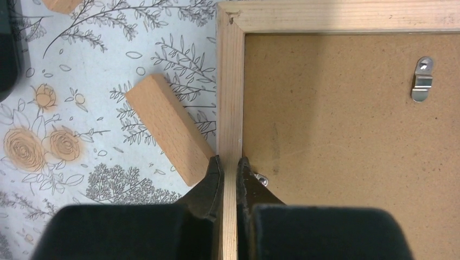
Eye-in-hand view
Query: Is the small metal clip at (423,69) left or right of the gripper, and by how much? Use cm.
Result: 10.7 centimetres to the right
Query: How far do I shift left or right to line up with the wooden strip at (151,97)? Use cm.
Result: 5.0 centimetres to the left
